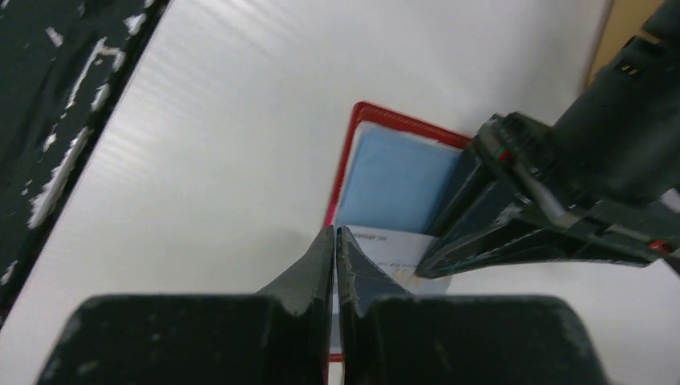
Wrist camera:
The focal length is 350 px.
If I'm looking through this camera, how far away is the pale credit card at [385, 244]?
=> 8.0 in
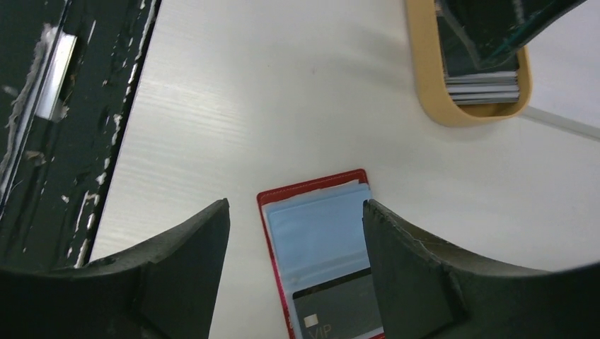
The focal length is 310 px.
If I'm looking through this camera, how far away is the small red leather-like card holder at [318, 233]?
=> 10.6 in
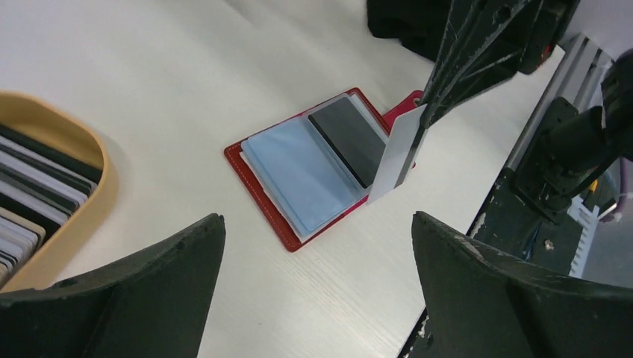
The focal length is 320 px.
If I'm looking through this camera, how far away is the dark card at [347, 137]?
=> 12.0 in
